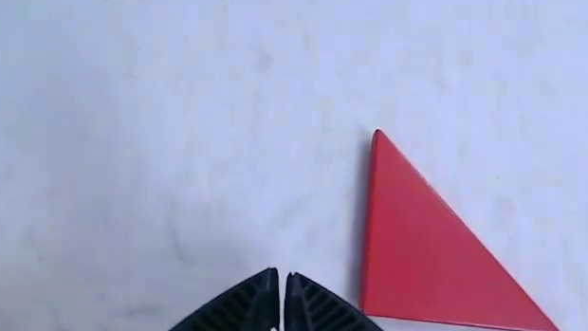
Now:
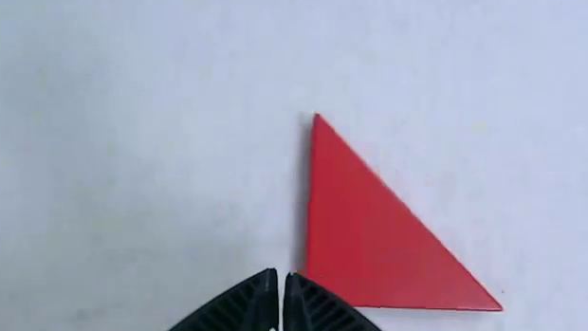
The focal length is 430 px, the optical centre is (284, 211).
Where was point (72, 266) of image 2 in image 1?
[131, 268]
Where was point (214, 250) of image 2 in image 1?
[271, 260]
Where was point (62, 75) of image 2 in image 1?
[133, 85]
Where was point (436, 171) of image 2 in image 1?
[494, 193]
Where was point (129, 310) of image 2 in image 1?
[184, 315]
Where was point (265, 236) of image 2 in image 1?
[322, 248]
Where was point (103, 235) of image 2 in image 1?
[164, 240]
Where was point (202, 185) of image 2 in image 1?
[262, 195]
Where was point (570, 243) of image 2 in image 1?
out of view
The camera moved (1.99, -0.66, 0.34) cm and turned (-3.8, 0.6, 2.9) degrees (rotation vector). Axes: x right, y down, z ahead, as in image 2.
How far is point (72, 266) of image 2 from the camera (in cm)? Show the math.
Same point in image 1: (131, 268)
Lens distortion: small
Without the rotation = (131, 268) rotated by (3.8, -0.6, -2.9) degrees = (129, 247)
Shift in x = 129 - 72 = 57 px
Pixels from centre = 129 - 284 = -155 px
Depth = (focal length × move right - pixels from centre × move ahead) / shift = (430 × 1.99 - (-155) × 0.34) / 57 = (855.7 - (-52.7)) / 57 = 908.4 / 57 = 15.9 cm
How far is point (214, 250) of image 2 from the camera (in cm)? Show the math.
Same point in image 1: (271, 260)
Lens distortion: small
Without the rotation = (271, 260) rotated by (3.8, -0.6, -2.9) degrees = (268, 232)
Shift in x = 268 - 214 = 54 px
Pixels from centre = 268 - 284 = -16 px
Depth = (focal length × move right - pixels from centre × move ahead) / shift = (430 × 1.99 - (-16) × 0.34) / 54 = (855.7 - (-5.44)) / 54 = 861.14 / 54 = 15.9 cm
